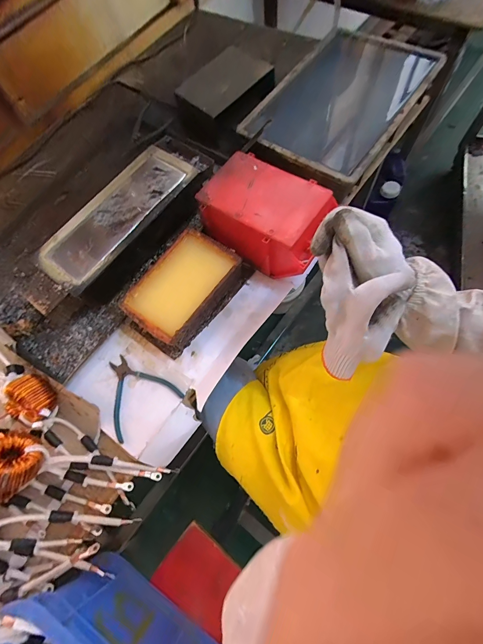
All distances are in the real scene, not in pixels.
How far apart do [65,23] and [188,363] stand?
0.959 m

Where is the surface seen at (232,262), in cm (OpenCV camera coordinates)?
(-1.5, -10.6, 53.9)

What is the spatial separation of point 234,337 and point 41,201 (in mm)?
587

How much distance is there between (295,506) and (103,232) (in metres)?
0.558

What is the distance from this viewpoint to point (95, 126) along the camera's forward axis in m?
0.833

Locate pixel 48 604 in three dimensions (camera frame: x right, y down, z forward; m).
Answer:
(-0.224, 0.327, 0.349)

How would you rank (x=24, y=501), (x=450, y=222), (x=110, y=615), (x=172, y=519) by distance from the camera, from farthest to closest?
(x=450, y=222)
(x=172, y=519)
(x=24, y=501)
(x=110, y=615)

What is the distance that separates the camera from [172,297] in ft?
1.776

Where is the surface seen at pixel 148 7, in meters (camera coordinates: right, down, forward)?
(-0.273, -0.924, 0.885)

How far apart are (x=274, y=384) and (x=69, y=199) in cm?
64.2

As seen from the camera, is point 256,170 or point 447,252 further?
point 447,252

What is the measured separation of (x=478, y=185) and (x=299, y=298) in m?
0.960

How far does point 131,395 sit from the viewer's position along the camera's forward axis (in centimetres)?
53.1

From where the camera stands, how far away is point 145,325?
51.0 centimetres

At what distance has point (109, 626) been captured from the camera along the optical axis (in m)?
0.391

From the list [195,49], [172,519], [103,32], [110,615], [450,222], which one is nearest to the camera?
[110,615]

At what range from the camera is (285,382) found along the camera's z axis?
51.2cm

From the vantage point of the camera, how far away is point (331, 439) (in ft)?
1.343

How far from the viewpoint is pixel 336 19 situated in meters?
1.116

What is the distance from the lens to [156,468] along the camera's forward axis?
1.676 feet

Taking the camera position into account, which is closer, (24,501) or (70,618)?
(70,618)

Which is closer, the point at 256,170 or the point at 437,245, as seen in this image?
the point at 256,170

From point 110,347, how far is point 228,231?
0.311 m
